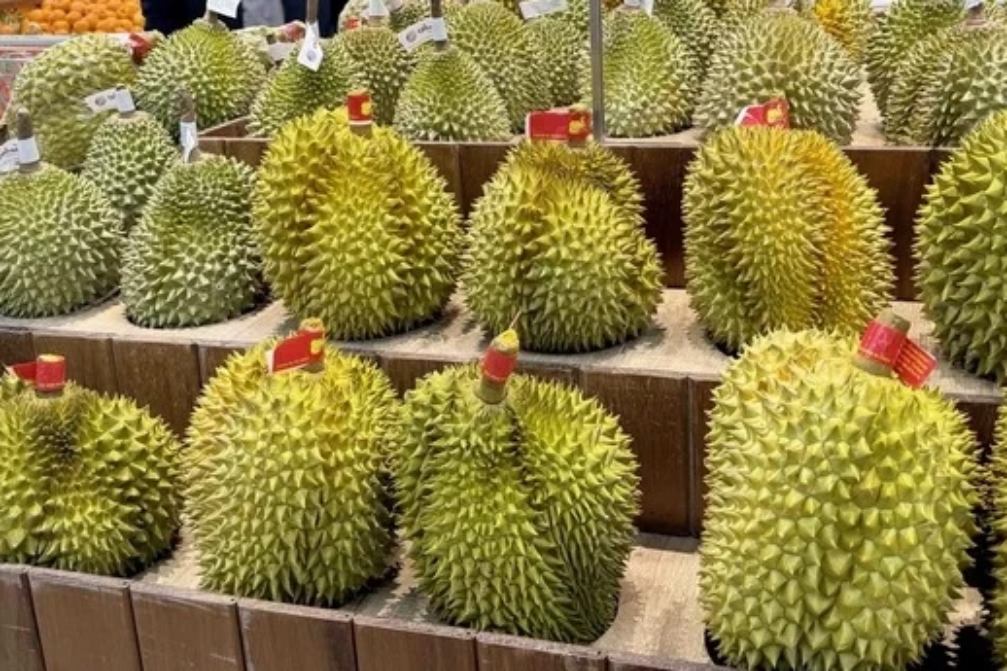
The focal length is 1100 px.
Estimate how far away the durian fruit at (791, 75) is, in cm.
198.1
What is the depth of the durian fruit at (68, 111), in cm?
249.4
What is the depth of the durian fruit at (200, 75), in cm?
252.1
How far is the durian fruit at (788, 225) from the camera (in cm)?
153.9
